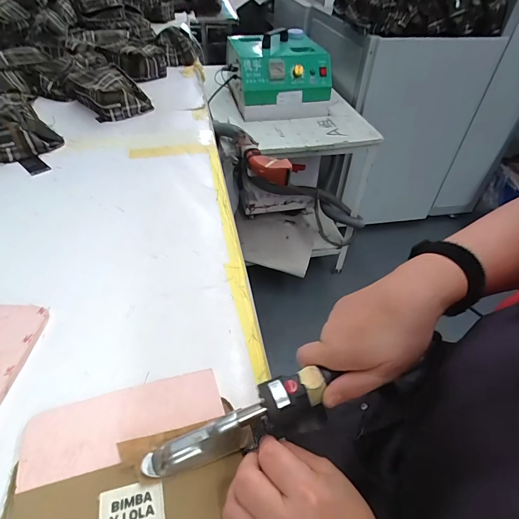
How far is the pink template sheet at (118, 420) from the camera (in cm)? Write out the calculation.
Endpoints: (19, 456), (221, 397)
Actual size ≈ 19.8 cm
Apparent size = √((221 − 19)² + (456 − 397)²) = 210 px
Focal length ≈ 340 px
Depth = focal length × actual size ÷ apparent size = 340 × 19.8 ÷ 210 = 32.1 cm
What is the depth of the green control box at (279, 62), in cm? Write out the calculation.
Endpoints: (226, 63), (330, 63)
Actual size ≈ 36.6 cm
Apparent size = 330 − 226 = 104 px
Depth = focal length × actual size ÷ apparent size = 340 × 36.6 ÷ 104 = 119.7 cm
